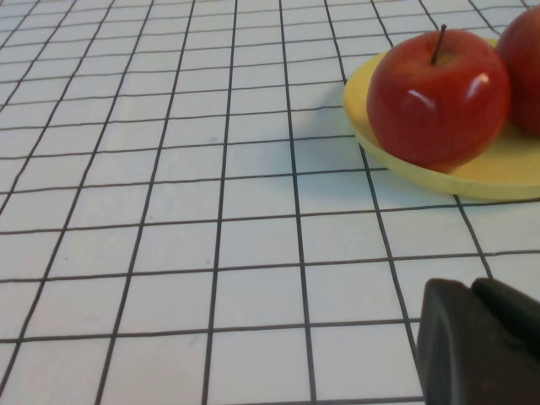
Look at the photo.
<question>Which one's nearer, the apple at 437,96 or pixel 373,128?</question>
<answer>the apple at 437,96</answer>
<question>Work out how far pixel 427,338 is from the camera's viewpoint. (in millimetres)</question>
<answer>roughly 106 mm</answer>
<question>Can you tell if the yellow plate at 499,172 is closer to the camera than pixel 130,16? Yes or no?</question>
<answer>yes</answer>
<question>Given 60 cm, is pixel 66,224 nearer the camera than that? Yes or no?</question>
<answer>yes</answer>
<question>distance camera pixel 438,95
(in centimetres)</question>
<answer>roughly 28.0 cm</answer>
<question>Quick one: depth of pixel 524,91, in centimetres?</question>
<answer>roughly 31.3 cm</answer>
